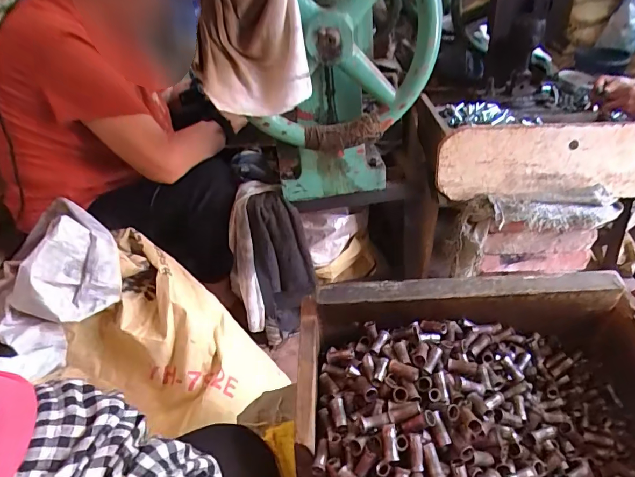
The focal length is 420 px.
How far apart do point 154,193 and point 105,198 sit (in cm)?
10.4

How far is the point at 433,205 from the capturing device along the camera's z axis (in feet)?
3.27

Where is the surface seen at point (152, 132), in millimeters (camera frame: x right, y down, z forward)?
(-303, -196, 802)

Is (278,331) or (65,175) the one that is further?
(278,331)

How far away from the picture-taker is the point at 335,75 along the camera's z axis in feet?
2.19

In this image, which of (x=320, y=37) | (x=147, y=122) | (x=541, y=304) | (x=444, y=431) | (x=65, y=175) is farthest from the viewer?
(x=65, y=175)

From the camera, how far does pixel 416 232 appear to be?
3.428 feet

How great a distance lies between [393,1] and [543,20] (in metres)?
0.40

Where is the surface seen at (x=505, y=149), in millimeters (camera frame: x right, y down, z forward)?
(357, -168, 766)

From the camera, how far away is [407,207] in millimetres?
989

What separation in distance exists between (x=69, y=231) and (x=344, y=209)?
52.2 centimetres

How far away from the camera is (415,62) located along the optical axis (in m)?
0.64

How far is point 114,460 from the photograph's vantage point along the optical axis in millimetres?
295

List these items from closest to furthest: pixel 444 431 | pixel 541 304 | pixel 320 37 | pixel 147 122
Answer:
1. pixel 444 431
2. pixel 541 304
3. pixel 320 37
4. pixel 147 122

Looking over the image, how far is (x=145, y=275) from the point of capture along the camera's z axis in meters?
0.70

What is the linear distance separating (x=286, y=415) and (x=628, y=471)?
32.9 centimetres

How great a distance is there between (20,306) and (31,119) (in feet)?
1.21

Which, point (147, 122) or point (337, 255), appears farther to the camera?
point (337, 255)

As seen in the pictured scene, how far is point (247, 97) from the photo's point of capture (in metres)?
0.66

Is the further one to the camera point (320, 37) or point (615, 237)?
point (615, 237)

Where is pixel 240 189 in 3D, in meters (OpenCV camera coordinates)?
(-0.153, -0.098, 0.857)

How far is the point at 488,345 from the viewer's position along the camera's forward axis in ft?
1.27

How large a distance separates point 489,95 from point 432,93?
20.7cm
